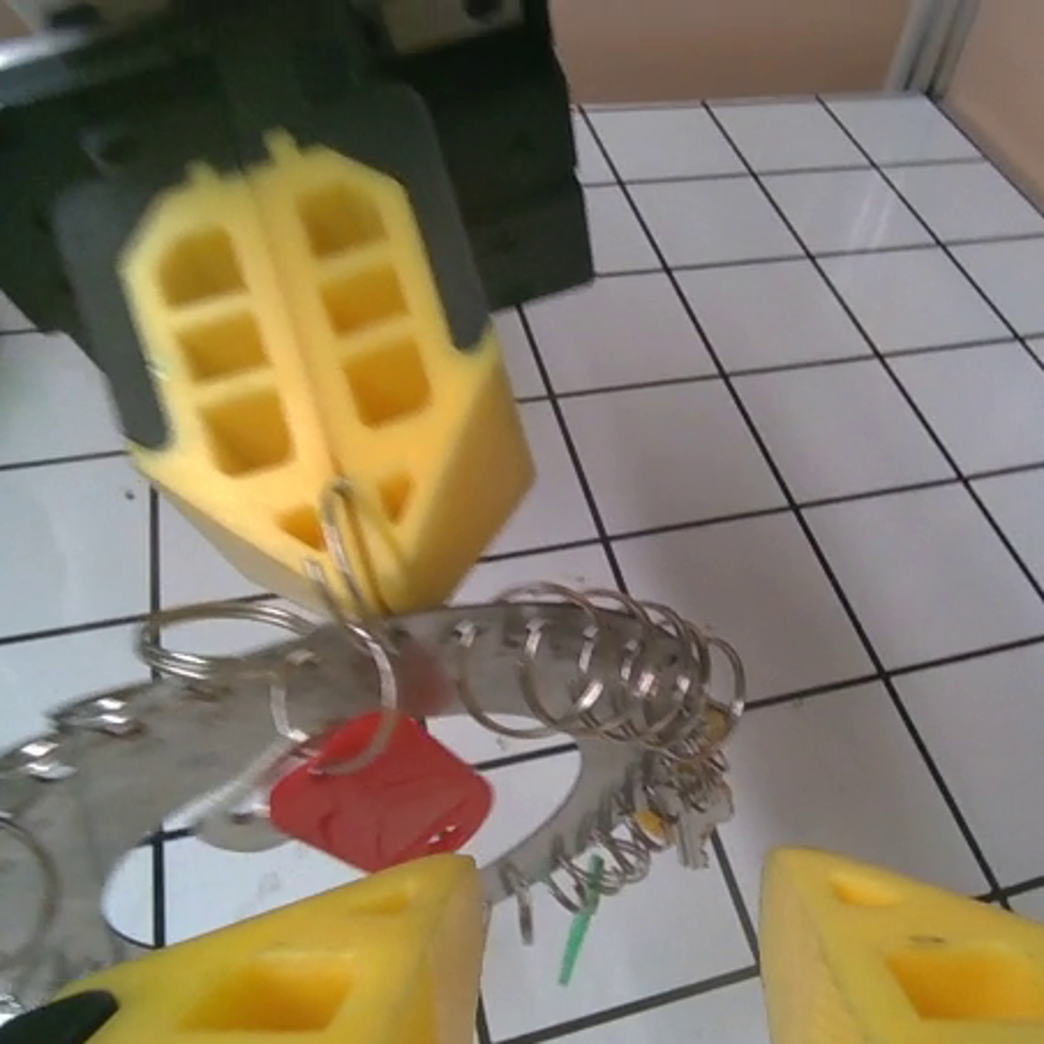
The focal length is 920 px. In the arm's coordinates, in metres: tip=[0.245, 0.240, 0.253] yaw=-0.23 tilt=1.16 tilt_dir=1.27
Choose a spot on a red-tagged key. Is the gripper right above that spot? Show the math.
Red-tagged key: pixel (382, 798)
Spot straight below the gripper: below the image
Offset right in the image: about -0.029 m
Offset up in the image: about 0.021 m
Image right, in the arm's axes = (cos(yaw), sin(yaw)) = (cos(-0.23), sin(-0.23)) = (0.974, -0.228)
Image up, in the arm's axes = (-sin(yaw), cos(yaw)) = (0.228, 0.974)
Move = offset right * image right + offset up * image up = -0.029 * (0.974, -0.228) + 0.021 * (0.228, 0.974) = (-0.023, 0.027) m
Goal = tip + move = (0.245, 0.240) + (-0.023, 0.027) = (0.222, 0.267) m
Distance to move = sqrt((-0.023)^2 + 0.027^2) = 0.035 m
Lined up (within 0.02 m)? 0.035 >= 0.02, so no
